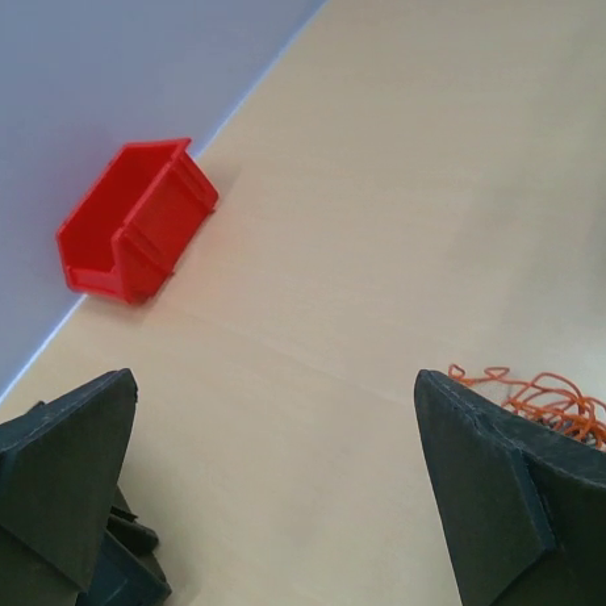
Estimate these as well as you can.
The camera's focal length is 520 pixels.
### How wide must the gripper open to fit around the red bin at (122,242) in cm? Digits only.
18.4

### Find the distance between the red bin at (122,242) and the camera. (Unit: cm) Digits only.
49.6

